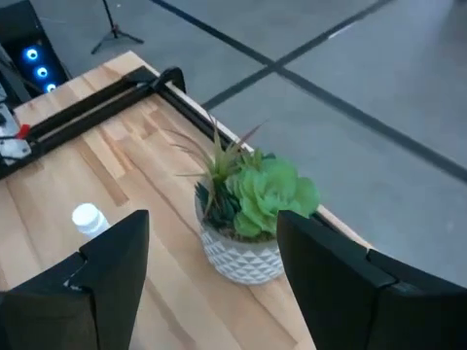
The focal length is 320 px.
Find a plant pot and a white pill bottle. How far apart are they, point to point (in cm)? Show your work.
Plant pot: at (246, 262), depth ≈ 35.8 cm
White pill bottle: at (90, 223), depth ≈ 44.4 cm
Offset across the image ≈ 20.4 cm
Depth offset = 44.4 - 35.8 = 8.6 cm
Distance = √(offset across the image² + depth offset²) = √(20.4² + 8.6²) = 22.1 cm
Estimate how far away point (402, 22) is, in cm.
217.1
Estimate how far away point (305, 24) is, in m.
2.315
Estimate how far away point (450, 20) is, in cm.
210.1
